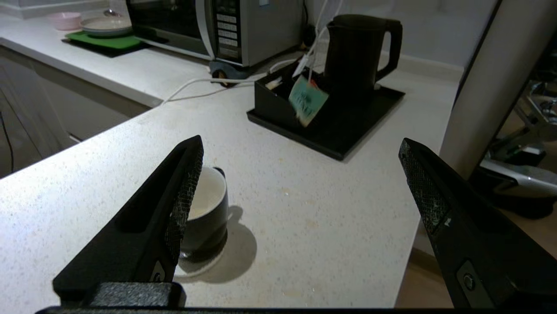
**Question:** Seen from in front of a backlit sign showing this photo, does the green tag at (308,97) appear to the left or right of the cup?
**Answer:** right

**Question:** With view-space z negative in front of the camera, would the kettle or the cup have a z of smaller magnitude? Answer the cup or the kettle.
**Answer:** the cup

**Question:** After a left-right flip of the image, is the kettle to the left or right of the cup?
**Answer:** left

